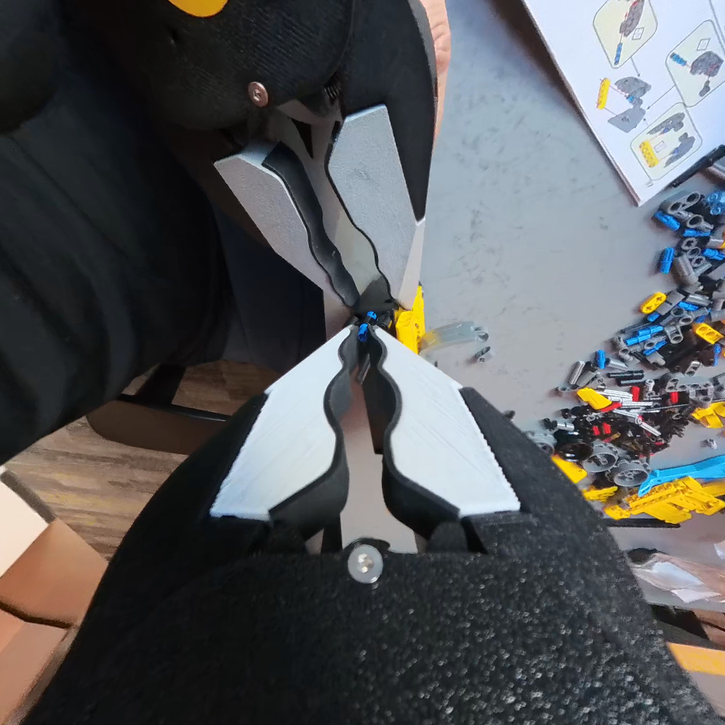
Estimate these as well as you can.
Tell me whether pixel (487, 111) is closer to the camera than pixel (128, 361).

yes

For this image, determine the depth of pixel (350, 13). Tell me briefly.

7.4 centimetres from the camera.

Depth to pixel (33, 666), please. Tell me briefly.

Around 297.5 centimetres.

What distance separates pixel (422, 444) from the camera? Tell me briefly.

Estimated at 7.8 centimetres.

